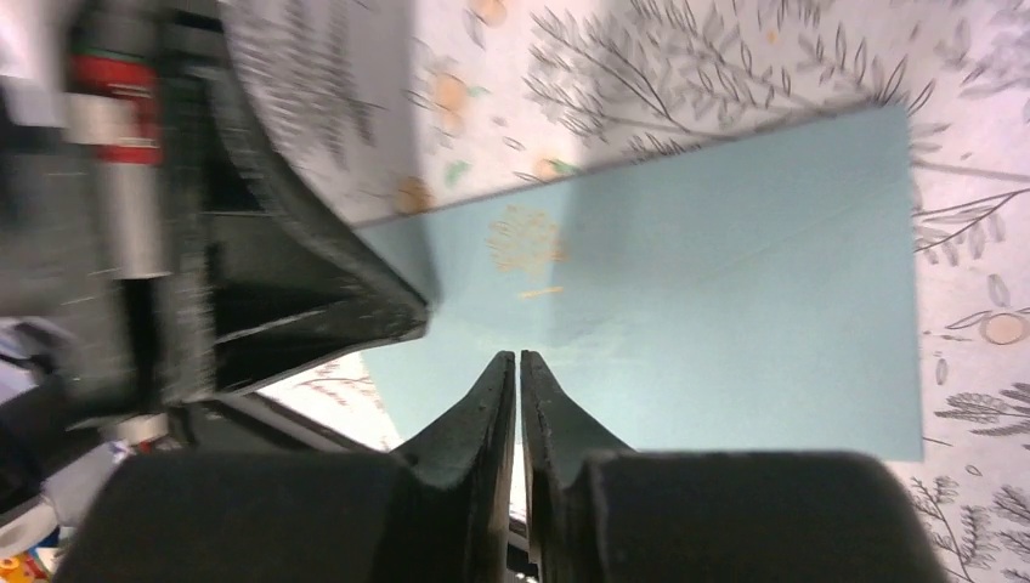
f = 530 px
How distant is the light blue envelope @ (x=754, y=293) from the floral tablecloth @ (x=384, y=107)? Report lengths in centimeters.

14.0cm

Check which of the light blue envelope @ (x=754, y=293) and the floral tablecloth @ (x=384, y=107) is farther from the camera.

the floral tablecloth

